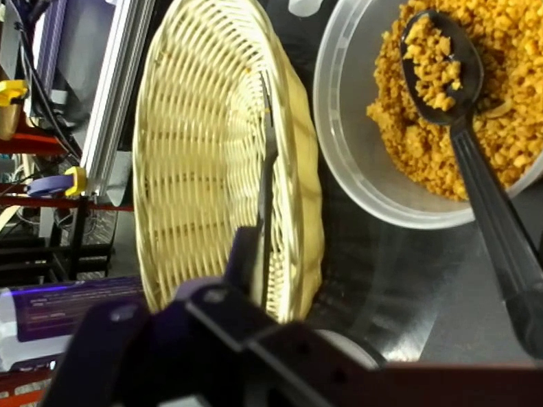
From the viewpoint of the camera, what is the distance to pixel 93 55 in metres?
0.590

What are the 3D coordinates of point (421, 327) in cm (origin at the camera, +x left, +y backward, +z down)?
(-7.3, -24.2, 6.1)

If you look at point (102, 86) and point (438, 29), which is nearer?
point (438, 29)

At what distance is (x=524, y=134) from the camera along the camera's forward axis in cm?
18.1

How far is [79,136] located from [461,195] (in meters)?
0.575

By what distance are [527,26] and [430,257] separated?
0.360 ft

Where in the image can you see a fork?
(268, 179)

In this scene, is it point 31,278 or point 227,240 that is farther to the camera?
point 31,278

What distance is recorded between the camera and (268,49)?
23.6cm

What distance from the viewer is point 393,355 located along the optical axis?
256 millimetres

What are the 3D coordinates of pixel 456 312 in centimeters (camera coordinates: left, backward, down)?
(-8.5, -22.6, 5.0)

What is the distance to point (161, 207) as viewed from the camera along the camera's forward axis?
0.350 metres

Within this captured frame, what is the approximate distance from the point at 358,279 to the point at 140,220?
157 millimetres

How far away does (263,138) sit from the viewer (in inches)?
12.79

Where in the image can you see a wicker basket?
[178,152]

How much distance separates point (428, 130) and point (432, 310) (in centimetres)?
8.6

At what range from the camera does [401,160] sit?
0.785 ft

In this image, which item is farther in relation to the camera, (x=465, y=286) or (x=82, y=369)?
(x=465, y=286)

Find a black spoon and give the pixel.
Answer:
(482, 175)

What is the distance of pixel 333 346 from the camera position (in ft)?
0.298
